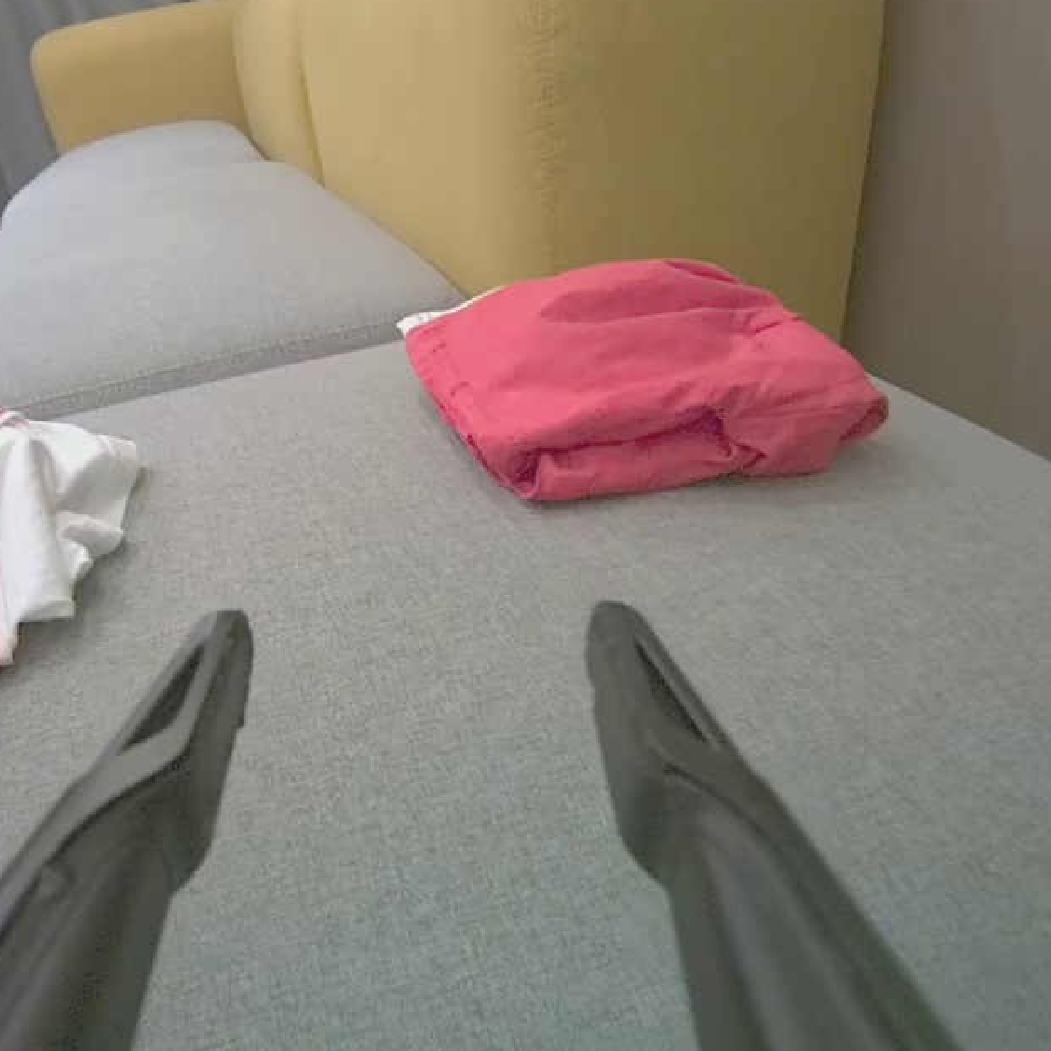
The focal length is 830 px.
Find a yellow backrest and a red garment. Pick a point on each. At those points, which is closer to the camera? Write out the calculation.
Yellow backrest: at (588, 56), depth ≈ 57.5 cm
Red garment: at (627, 376), depth ≈ 33.2 cm
Comparison: 33.2 < 57.5
Closer to the camera: red garment
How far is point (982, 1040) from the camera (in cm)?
16.1
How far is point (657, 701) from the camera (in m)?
0.09
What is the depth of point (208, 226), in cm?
92.8
